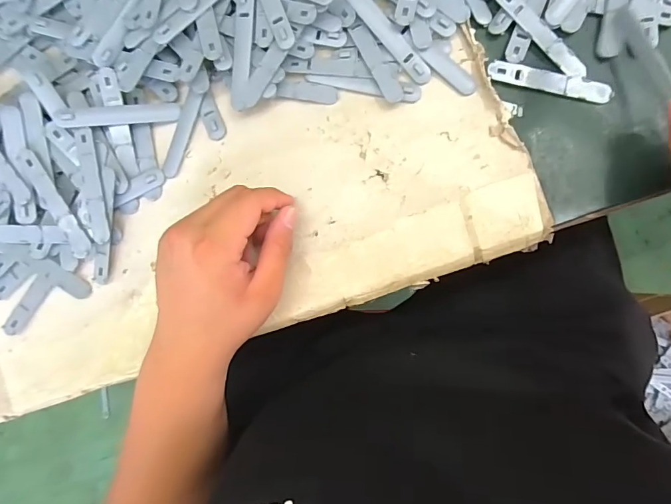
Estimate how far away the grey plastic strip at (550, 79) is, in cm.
31.2
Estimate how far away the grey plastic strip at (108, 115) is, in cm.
32.8
